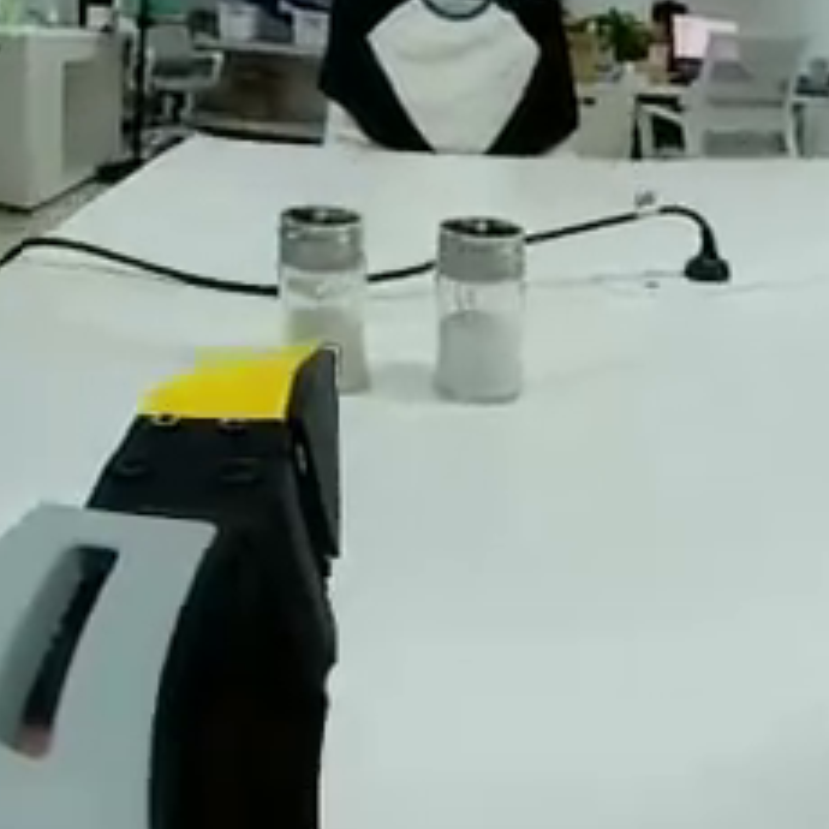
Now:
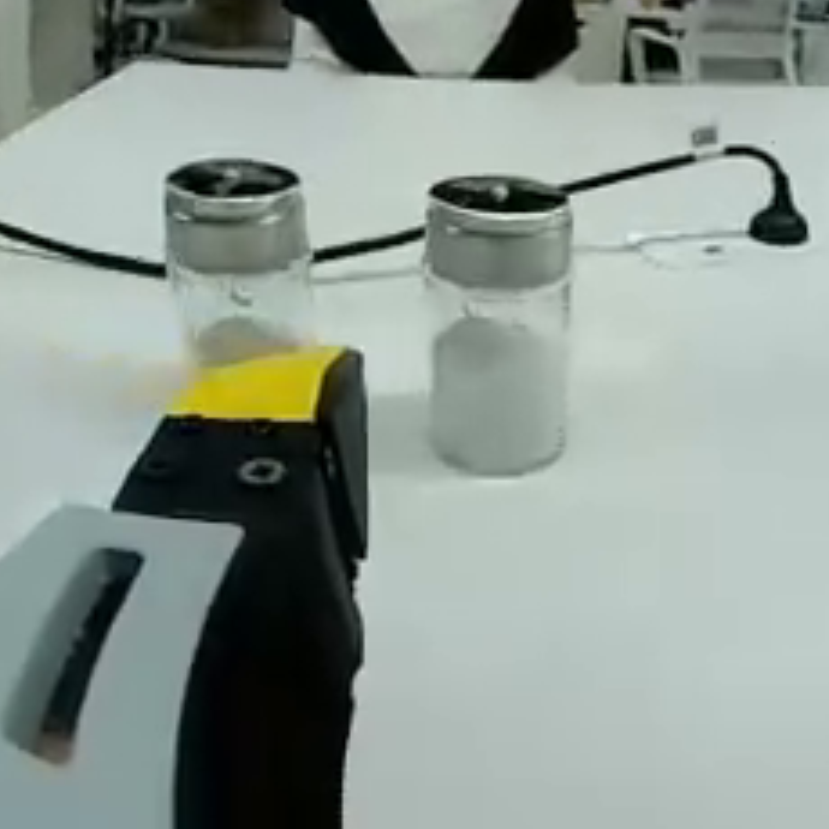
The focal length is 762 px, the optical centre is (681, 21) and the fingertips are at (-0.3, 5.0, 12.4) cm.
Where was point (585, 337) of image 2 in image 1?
[548, 354]
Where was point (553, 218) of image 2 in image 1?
[510, 245]
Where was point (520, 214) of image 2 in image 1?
[498, 238]
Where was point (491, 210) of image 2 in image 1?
[479, 235]
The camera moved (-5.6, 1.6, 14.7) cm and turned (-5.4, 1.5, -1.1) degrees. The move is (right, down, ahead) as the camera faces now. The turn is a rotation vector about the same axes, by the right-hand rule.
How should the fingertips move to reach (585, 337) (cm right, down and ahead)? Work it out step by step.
In image 1: (548, 354)
Lens distortion: too large to triangulate
Estimated depth ≈ 30.3 cm
Right of the camera ≈ -4.1 cm
Down from the camera ≈ 13.4 cm
Offset = (right, down, depth) - fingertips = (-4.1, 13.4, 30.3) - (-0.3, 5.0, 12.4) = (-3.8, 8.4, 17.9) cm
Is that point where the fingertips would close? no
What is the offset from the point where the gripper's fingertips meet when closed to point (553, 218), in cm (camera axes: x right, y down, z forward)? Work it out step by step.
In image 1: (510, 245)
Lens distortion: too large to triangulate
Estimated depth ≈ 21.1 cm
Right of the camera ≈ -3.7 cm
Down from the camera ≈ 5.6 cm
Offset = (right, down, depth) - fingertips = (-3.7, 5.6, 21.1) - (-0.3, 5.0, 12.4) = (-3.4, 0.6, 8.7) cm
Is that point where the fingertips would close? no
